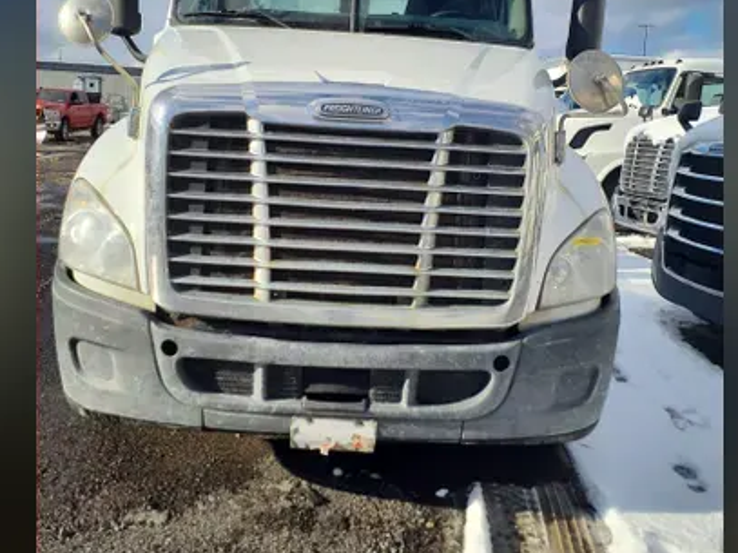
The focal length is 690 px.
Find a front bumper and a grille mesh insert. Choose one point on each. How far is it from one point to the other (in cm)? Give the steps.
Front bumper: pixel (276, 374), depth: about 255.1 cm
Grille mesh insert: pixel (341, 213), depth: about 260.9 cm
Offset across the image: about 64.0 cm
Depth offset = 260.9 - 255.1 = 5.8 cm
Distance = sqrt(offset across the image^2 + depth offset^2) = sqrt(64.0^2 + 5.8^2) = 64.3 cm
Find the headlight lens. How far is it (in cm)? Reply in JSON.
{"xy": [95, 238], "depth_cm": 264.4}
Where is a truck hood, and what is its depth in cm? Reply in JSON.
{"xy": [345, 62], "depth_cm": 284.7}
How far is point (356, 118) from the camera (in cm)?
258.3
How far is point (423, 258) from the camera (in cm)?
260.8
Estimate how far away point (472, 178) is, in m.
2.67
